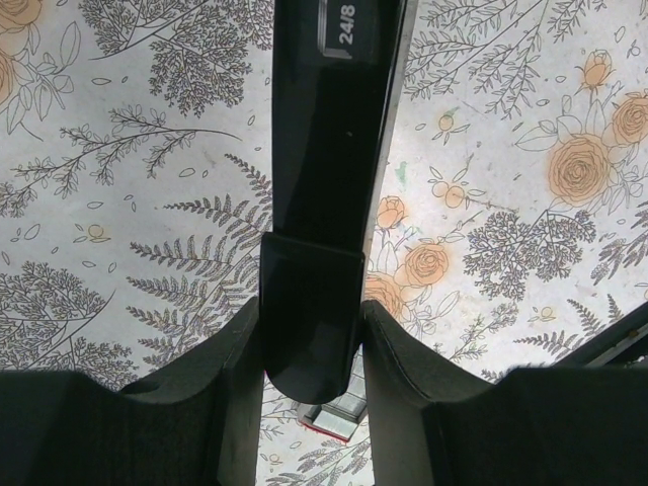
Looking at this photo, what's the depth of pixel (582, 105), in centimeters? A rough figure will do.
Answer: 25cm
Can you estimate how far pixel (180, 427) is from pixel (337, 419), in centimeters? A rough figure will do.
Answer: 24cm
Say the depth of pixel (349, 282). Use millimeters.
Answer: 114mm
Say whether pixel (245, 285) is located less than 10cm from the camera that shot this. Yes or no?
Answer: no
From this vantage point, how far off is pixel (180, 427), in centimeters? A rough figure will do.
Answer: 5cm
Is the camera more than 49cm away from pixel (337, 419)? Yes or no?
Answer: no
